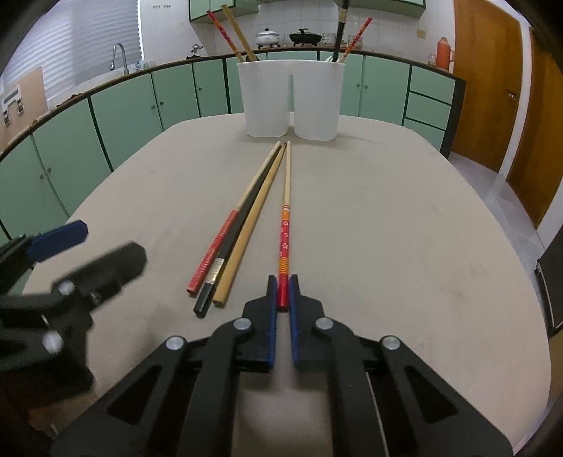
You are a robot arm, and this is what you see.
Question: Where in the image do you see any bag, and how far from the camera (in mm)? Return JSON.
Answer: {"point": null, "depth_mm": null}

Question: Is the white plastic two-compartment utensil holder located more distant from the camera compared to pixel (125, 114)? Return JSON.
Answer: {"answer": false}

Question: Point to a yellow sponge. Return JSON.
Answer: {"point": null}

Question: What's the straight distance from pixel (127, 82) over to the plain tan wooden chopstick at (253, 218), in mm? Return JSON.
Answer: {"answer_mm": 1519}

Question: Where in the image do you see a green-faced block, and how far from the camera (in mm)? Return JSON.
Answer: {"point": null, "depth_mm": null}

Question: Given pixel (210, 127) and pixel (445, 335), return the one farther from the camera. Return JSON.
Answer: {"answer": "pixel (210, 127)"}

